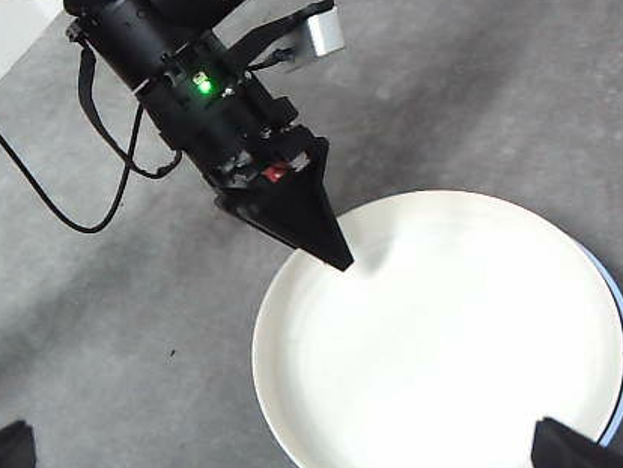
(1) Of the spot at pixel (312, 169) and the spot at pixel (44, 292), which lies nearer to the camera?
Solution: spot at pixel (312, 169)
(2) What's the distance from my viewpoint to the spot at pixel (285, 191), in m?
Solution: 0.373
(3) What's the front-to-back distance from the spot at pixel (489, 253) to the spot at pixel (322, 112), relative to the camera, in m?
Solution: 0.152
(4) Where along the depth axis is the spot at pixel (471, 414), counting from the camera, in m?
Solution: 0.376
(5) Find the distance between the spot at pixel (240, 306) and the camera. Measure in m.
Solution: 0.485
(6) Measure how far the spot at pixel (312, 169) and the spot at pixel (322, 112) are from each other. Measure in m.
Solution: 0.209
